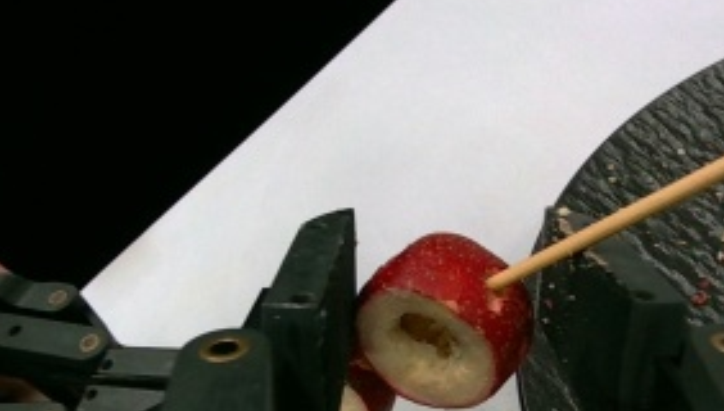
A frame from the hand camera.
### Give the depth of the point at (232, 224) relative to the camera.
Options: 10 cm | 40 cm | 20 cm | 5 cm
40 cm

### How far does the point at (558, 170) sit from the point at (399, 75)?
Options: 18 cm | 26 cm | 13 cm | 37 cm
18 cm

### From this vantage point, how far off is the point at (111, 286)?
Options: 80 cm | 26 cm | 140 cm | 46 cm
46 cm

